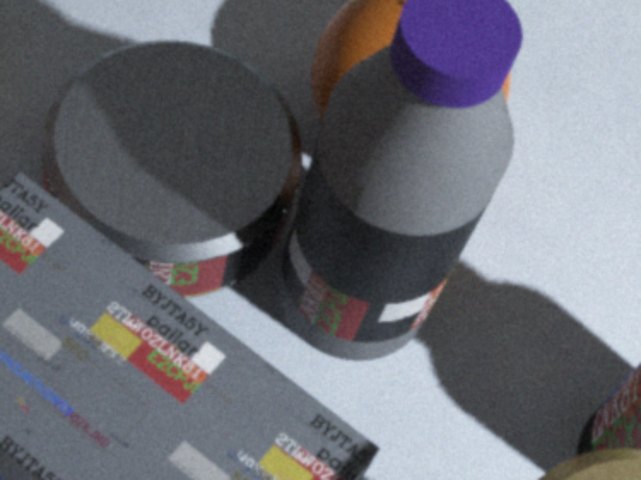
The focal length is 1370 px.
Query: distance camera point (223,67)
In m, please. Digits only.
Result: 0.458
Query: please estimate depth for the can near (176,159)
In m, please. Digits only.
Result: 0.438
Query: Give the depth of point (443,241) relative to the camera. In m, please. Digits only.
Result: 0.386
Query: What is the depth value of point (158,77), in m? Digits only.
Result: 0.452
